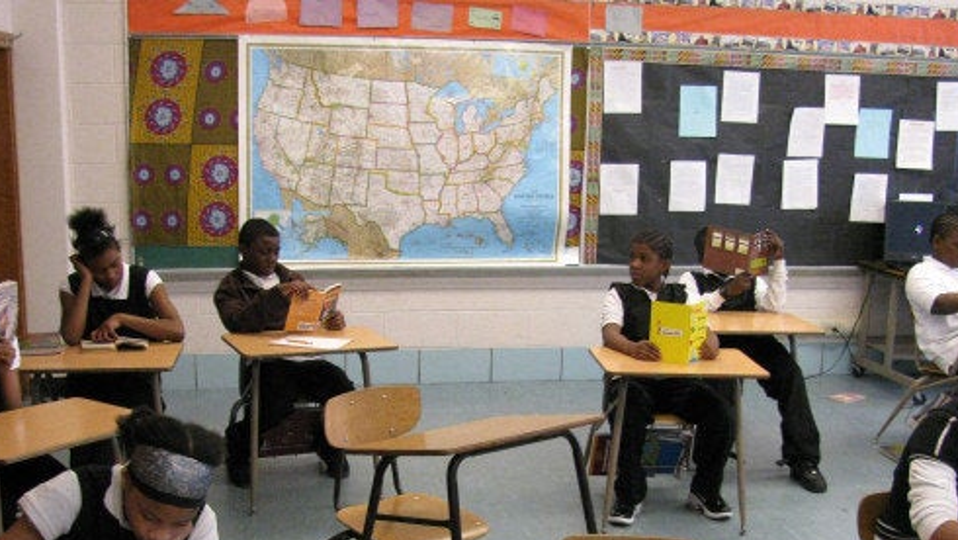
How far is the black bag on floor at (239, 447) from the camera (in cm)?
446.5
